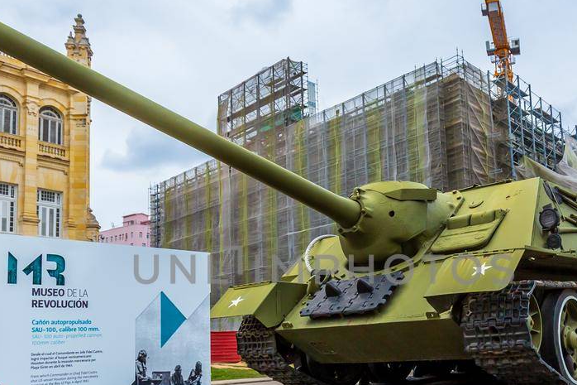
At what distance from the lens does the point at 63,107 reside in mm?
33058

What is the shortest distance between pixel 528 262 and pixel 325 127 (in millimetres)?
23792

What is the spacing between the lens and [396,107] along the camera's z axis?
87.9 feet

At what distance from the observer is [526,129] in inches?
1154

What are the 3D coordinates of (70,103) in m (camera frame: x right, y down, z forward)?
(-9.62, -3.83, 33.25)

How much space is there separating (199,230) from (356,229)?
29842 millimetres

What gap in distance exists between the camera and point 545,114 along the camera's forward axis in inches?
1220

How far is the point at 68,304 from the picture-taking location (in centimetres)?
314

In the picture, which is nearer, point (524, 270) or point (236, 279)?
point (524, 270)

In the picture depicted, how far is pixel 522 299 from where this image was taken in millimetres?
5279

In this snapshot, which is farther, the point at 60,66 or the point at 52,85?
the point at 52,85

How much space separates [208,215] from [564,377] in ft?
101

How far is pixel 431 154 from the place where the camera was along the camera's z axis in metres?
25.4

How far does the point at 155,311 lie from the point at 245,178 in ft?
96.3

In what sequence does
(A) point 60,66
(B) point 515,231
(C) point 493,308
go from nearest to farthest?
(A) point 60,66
(C) point 493,308
(B) point 515,231

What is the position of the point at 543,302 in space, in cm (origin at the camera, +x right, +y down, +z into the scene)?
(216, 93, 597)

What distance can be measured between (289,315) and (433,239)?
5.21 feet

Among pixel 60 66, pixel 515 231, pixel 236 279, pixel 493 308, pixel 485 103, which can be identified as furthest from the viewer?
pixel 236 279

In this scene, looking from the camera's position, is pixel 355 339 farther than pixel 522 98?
No

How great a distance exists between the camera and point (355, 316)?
20.8 feet

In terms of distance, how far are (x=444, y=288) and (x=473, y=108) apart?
21486 millimetres

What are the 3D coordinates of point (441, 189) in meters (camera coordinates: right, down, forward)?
(5.66, -0.08, 26.56)

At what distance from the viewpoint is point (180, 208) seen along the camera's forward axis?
3758 centimetres
